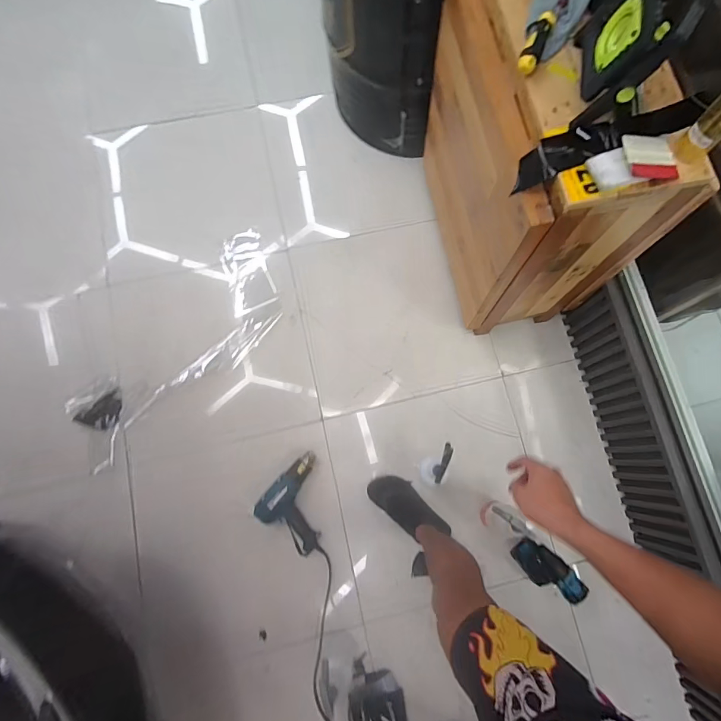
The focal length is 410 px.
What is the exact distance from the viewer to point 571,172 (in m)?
0.667

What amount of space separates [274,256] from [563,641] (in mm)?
1501

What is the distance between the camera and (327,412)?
134.4 cm

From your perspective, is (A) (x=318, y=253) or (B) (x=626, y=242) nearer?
(B) (x=626, y=242)

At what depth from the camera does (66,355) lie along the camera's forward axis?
1.461 metres

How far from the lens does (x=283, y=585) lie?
48.67 inches

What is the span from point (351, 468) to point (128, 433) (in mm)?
719

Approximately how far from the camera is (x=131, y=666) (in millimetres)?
762

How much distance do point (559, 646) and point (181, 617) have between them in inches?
43.07

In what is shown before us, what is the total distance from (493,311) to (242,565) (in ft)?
3.444

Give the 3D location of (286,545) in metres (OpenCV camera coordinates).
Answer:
(-0.216, 0.558, 1.255)

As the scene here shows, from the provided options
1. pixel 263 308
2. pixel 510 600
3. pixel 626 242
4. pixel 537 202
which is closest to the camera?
pixel 537 202

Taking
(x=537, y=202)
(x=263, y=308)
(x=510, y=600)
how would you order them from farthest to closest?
(x=263, y=308)
(x=510, y=600)
(x=537, y=202)

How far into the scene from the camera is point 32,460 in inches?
54.07

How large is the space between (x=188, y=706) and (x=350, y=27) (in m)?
1.936

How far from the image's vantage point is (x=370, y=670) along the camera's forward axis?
1152 millimetres

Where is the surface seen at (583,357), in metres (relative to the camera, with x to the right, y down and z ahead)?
(0.746, -0.007, 1.307)

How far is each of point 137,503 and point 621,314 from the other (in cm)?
151.9

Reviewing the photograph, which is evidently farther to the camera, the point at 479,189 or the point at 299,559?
the point at 299,559

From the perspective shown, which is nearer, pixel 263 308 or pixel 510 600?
pixel 510 600

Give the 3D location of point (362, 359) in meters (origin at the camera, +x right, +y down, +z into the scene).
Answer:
(0.014, 0.000, 1.400)

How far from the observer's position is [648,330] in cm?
105.8

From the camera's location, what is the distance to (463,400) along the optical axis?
135.3 centimetres
